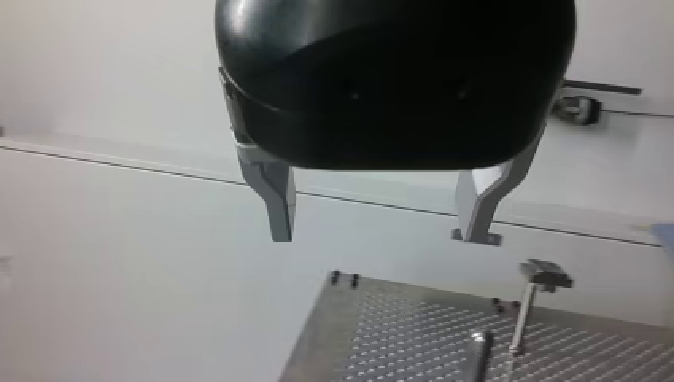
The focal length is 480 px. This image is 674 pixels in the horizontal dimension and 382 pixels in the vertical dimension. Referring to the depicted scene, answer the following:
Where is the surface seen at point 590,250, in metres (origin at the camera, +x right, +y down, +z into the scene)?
(0.582, 0.104, 1.138)

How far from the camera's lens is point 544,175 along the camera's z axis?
4.430 ft

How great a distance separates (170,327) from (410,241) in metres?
0.695

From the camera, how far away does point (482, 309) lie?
2.251 ft

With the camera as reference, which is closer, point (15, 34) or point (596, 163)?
point (596, 163)

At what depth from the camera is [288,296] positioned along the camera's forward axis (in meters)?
1.264

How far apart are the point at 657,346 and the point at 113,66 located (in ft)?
4.824

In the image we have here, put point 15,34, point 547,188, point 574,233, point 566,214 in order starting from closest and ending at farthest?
1. point 574,233
2. point 566,214
3. point 547,188
4. point 15,34

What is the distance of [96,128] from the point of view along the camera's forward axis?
4.844ft

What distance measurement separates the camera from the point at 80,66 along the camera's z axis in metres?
1.442

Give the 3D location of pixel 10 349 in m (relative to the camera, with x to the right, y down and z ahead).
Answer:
(-0.966, 0.416, 1.403)

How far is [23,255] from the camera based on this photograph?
52.72 inches

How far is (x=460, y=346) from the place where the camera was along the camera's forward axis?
1.865 ft

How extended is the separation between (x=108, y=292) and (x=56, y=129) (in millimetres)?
557

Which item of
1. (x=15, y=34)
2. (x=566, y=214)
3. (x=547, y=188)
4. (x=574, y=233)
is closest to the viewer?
(x=574, y=233)

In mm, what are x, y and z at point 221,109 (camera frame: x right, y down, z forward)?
(-350, -281, 1401)

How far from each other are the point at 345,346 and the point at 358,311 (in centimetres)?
9.5

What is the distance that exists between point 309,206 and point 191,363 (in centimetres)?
56.4

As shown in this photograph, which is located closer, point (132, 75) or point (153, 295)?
point (153, 295)

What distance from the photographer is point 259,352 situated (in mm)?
1307

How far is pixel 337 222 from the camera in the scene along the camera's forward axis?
3.952 ft

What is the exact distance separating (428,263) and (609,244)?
41.7 centimetres
